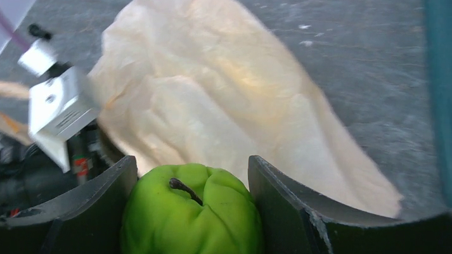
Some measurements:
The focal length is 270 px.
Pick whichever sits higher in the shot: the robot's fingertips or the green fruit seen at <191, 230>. The robot's fingertips.
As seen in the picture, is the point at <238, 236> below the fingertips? Yes.
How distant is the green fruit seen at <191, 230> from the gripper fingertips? 2.3 inches.
